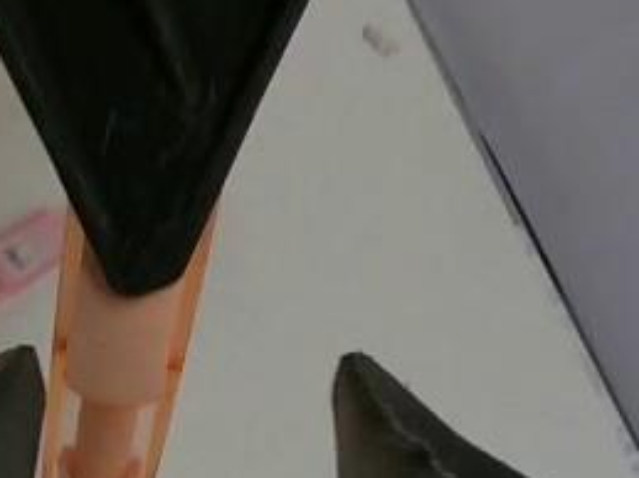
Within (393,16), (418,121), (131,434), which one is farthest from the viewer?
(393,16)

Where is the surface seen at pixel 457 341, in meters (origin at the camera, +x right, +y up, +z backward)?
(0.083, -0.063, -0.597)

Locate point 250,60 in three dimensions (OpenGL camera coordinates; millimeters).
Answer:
(-11, 28, -154)

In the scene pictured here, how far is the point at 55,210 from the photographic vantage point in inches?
17.71

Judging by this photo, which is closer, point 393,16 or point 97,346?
point 97,346

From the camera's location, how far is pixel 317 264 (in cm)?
55.2

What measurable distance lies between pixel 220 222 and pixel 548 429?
0.817 feet

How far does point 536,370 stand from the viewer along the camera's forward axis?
2.074 ft

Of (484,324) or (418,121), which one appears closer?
(484,324)

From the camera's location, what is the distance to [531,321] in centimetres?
65.3

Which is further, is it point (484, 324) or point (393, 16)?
point (393, 16)

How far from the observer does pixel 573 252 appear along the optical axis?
71.4 centimetres

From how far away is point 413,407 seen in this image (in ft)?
0.402

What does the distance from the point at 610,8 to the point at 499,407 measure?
28.3 centimetres

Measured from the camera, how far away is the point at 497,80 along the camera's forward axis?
2.436ft

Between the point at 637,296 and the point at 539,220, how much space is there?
91mm

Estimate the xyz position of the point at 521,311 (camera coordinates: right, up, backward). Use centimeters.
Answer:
(13.2, -4.8, -65.0)

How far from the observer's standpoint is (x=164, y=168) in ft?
0.519

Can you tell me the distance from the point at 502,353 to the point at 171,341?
463 mm

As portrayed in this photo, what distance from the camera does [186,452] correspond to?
44.1cm

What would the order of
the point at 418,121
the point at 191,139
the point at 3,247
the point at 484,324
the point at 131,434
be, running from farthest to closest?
1. the point at 418,121
2. the point at 484,324
3. the point at 3,247
4. the point at 131,434
5. the point at 191,139

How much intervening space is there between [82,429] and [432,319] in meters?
0.430

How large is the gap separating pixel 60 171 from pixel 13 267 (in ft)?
0.919
